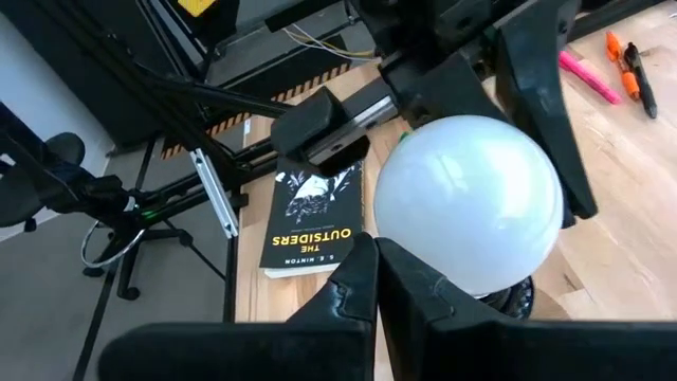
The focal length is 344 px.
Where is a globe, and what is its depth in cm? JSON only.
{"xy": [464, 201], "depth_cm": 10.3}
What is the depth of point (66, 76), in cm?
225.9
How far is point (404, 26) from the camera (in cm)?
13.9
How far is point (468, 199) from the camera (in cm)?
10.3
